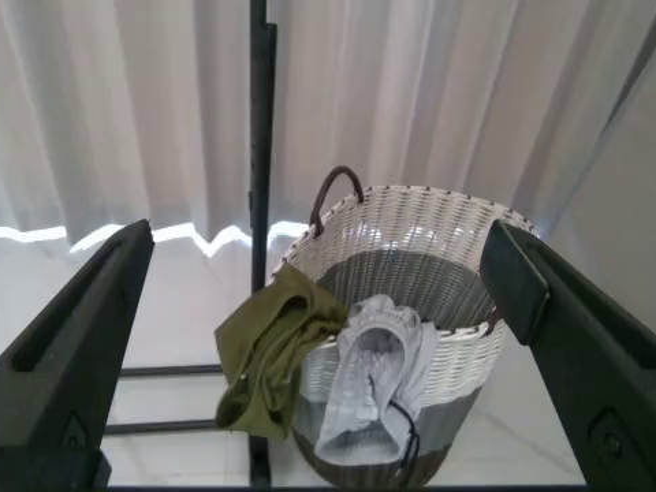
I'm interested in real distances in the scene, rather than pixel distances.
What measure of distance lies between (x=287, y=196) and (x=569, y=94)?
888 millimetres

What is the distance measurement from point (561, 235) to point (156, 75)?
4.123 feet

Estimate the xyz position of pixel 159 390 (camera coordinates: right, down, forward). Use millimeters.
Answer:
(-365, 311, 914)

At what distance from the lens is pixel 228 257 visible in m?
1.315

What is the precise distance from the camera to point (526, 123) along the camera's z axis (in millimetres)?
1380

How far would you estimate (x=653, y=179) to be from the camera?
113.3 centimetres

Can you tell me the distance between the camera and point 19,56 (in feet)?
3.305

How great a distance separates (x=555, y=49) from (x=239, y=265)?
1069 mm

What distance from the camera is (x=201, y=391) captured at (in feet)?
3.043

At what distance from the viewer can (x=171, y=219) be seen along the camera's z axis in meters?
1.372

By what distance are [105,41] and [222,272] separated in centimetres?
67.5

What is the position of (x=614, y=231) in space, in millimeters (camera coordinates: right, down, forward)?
(747, -38, 1222)

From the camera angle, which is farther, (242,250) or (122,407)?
(242,250)

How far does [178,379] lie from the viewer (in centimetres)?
94.3

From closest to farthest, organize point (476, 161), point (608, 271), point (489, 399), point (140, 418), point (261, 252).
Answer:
1. point (261, 252)
2. point (140, 418)
3. point (489, 399)
4. point (608, 271)
5. point (476, 161)

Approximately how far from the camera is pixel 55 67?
1.051 m

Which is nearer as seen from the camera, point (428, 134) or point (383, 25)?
point (383, 25)

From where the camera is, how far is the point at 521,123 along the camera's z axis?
4.516ft

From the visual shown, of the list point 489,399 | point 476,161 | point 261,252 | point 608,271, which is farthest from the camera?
point 476,161

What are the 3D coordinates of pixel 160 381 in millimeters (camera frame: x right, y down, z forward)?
(-368, 298, 930)

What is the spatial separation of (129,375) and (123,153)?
64.6cm

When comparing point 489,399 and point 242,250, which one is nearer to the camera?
point 489,399

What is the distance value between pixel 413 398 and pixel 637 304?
896 millimetres
